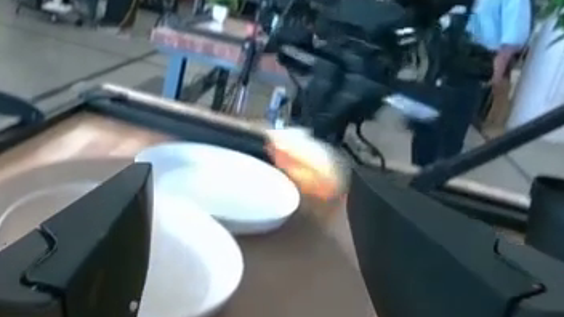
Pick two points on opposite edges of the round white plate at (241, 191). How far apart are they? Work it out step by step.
Actual span ~ 18.6 cm
Edge pixels: (147, 151), (289, 216)
Apparent span = sqrt((289 - 147)**2 + (216 - 151)**2) = 156 px
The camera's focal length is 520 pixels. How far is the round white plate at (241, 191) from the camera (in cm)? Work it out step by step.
Distance = focal length * actual span / apparent span = 520 * 18.6 / 156 = 62.0 cm
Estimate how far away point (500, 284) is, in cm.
6.2
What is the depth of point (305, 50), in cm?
54.5
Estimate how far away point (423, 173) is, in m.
0.752
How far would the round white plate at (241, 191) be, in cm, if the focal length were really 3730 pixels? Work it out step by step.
Distance = focal length * actual span / apparent span = 3730 * 18.6 / 156 = 444.7 cm
